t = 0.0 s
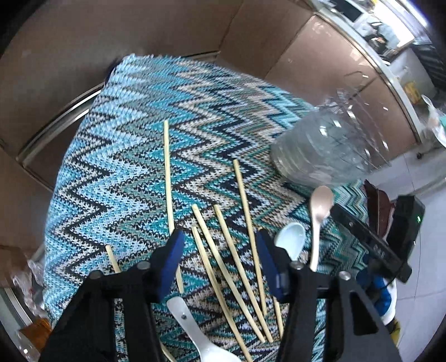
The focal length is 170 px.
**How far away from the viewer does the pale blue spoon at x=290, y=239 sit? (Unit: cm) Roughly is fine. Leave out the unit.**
18

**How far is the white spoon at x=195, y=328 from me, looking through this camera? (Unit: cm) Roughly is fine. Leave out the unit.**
12

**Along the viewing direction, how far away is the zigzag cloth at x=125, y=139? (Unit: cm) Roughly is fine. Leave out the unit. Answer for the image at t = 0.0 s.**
17

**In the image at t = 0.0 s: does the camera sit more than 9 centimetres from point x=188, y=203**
Yes

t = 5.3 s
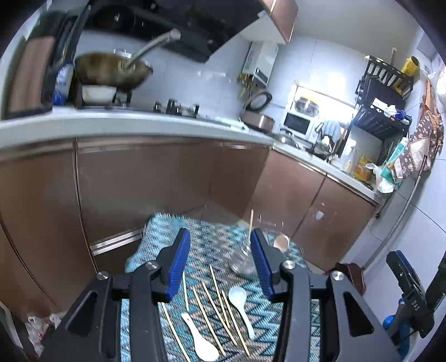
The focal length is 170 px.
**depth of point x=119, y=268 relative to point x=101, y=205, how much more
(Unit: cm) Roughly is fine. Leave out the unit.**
14

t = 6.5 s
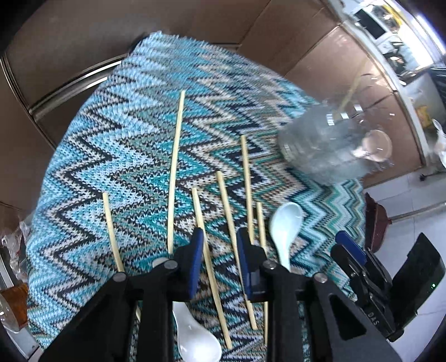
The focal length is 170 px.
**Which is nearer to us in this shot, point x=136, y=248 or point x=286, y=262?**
point x=136, y=248

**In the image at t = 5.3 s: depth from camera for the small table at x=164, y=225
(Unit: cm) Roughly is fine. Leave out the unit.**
56

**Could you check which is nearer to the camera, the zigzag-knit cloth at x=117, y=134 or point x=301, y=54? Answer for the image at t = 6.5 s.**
zigzag-knit cloth at x=117, y=134

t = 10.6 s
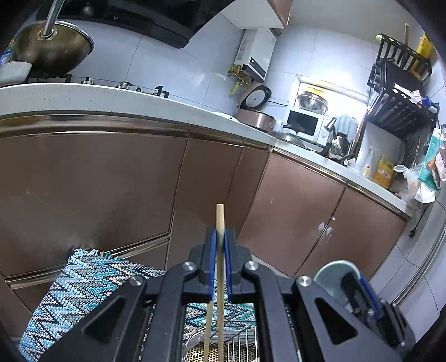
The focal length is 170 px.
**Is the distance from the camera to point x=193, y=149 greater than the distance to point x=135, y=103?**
Yes

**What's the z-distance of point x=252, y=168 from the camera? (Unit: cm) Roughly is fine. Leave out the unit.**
79

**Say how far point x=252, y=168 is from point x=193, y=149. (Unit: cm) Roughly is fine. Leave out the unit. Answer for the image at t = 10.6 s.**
41

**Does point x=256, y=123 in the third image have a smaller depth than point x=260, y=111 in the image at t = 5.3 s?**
Yes

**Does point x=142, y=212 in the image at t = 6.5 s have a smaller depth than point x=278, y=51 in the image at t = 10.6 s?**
Yes

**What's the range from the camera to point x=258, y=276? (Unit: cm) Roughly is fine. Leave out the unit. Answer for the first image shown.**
17

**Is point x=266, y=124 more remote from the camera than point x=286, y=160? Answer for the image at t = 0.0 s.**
Yes

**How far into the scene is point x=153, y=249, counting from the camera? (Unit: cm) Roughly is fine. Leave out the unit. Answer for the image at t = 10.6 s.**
49

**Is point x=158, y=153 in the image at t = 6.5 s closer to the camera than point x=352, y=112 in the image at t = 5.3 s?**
Yes

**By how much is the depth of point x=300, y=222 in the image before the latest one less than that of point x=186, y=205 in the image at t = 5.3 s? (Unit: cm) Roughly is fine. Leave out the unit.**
53

